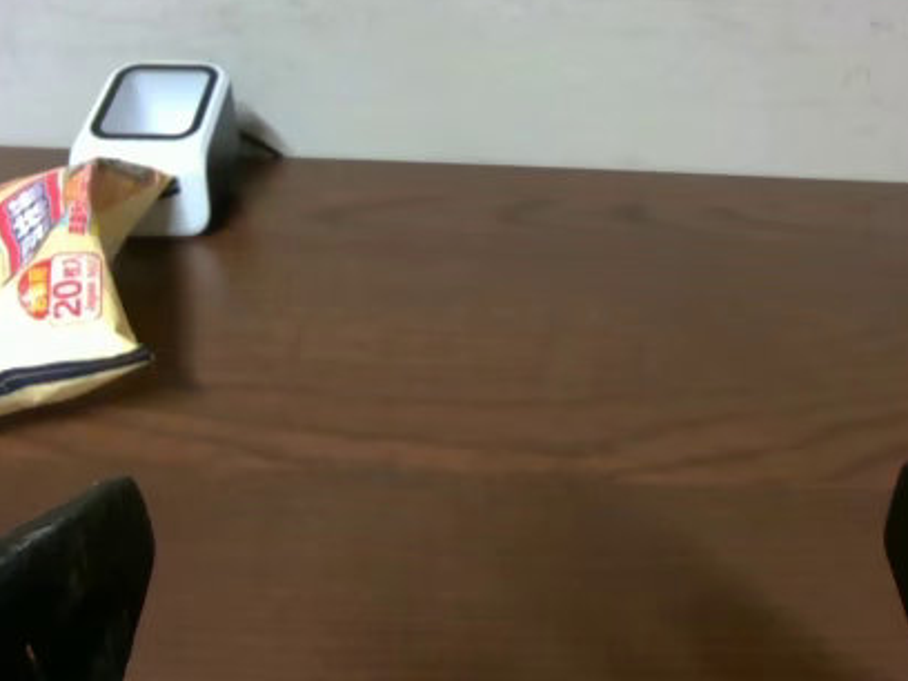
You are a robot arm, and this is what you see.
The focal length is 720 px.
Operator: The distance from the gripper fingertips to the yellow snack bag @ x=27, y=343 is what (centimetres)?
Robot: Around 29.1 cm.
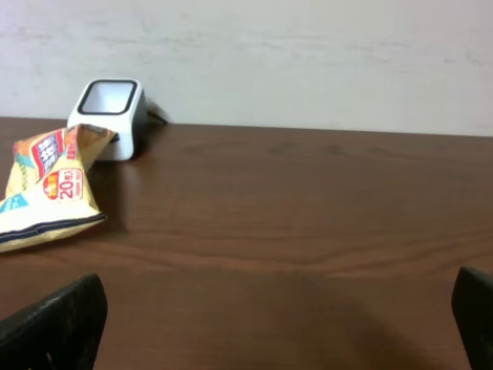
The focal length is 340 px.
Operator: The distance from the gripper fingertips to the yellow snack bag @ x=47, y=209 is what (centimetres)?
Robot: Around 29.2 cm.
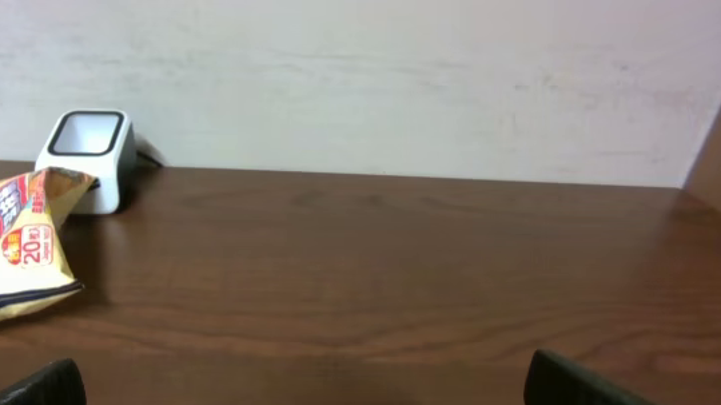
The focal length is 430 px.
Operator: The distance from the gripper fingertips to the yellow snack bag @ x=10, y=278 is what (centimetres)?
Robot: Around 29.1 cm.
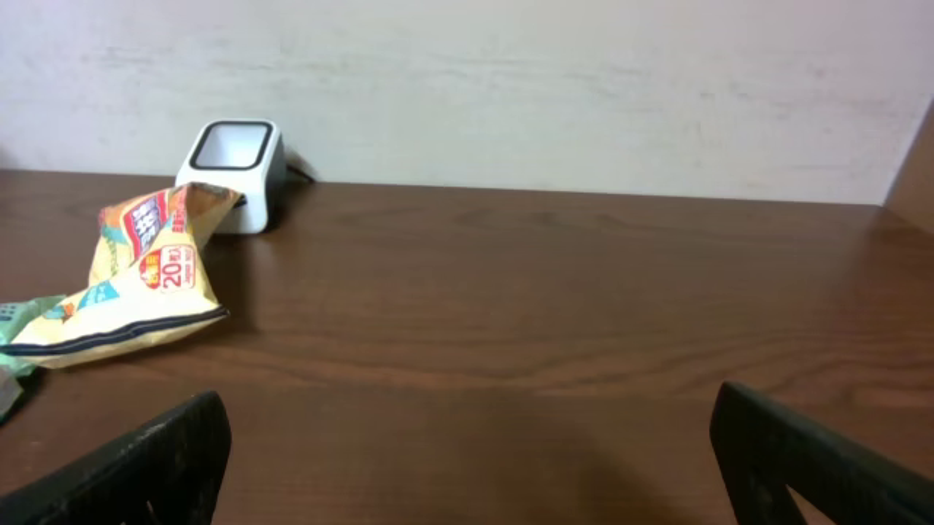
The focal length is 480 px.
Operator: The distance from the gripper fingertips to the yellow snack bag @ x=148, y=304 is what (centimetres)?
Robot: Around 29.1 cm.
